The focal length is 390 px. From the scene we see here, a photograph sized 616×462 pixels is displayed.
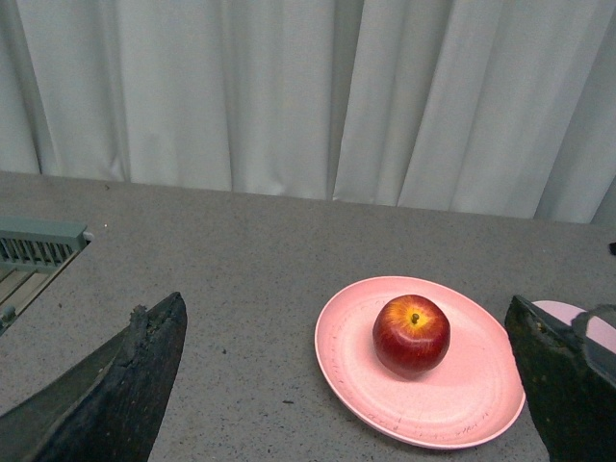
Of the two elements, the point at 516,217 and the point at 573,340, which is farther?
the point at 516,217

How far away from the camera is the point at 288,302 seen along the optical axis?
0.50 m

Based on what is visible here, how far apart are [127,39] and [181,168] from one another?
229 mm

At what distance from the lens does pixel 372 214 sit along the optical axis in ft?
2.34

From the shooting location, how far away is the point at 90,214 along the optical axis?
653 mm

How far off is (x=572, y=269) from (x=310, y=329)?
1.478 ft

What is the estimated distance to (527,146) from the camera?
0.66 meters

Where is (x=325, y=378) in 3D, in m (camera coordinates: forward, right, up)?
(0.377, 0.018, -0.139)

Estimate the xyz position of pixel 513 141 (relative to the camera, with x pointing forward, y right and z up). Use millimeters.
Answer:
(660, 357, 164)

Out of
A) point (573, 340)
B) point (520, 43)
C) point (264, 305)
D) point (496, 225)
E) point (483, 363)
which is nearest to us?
point (573, 340)

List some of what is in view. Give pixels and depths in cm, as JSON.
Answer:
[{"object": "bowl", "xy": [563, 310], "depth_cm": 46.5}, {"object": "plate", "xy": [337, 357], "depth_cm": 42.4}, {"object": "curtain", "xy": [318, 96], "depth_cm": 63.5}, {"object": "grey slatted grille", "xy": [38, 245], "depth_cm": 61.0}, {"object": "apple", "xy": [413, 333], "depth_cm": 37.9}]

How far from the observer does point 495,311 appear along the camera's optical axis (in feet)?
1.70

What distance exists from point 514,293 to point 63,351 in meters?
0.59

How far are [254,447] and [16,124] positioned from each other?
2.418ft

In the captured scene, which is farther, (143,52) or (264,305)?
(143,52)

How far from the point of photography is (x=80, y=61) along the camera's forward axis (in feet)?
2.12

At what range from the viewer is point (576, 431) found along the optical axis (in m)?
0.07

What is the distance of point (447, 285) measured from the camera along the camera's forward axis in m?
0.56
